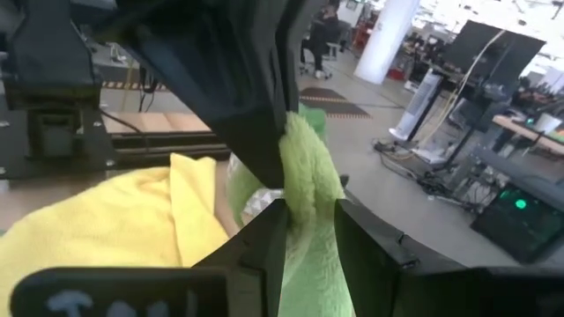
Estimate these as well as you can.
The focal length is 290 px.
(1) What's the straight-line gap from fingertip to the yellow towel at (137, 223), in m?
Solution: 0.299
(2) How far are the pincers' tips from the cloth at (315, 296), in m?
Solution: 0.042
